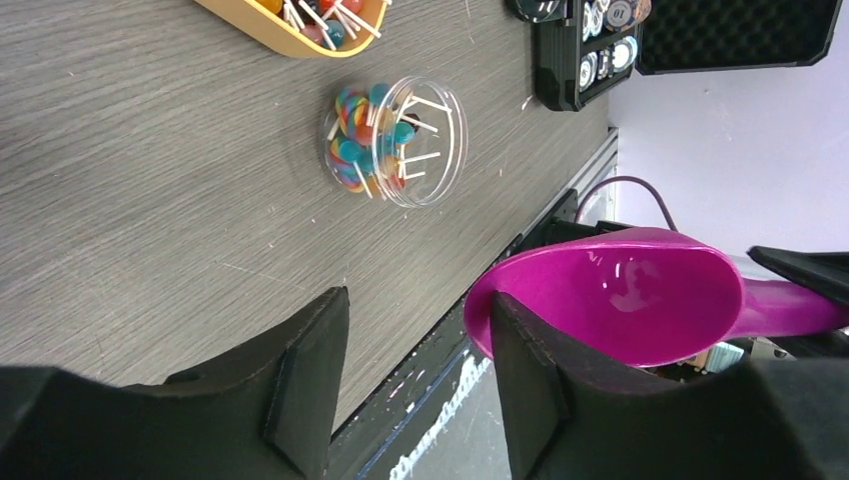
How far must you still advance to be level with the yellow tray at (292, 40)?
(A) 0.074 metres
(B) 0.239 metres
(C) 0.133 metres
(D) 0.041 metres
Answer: (C) 0.133 metres
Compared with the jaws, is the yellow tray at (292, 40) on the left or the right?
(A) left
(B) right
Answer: (A) left
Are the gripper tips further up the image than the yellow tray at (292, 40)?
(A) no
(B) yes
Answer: (A) no
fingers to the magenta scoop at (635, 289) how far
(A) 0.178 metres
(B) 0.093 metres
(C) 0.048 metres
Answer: (B) 0.093 metres
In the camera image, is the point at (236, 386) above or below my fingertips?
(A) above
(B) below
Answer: (B) below
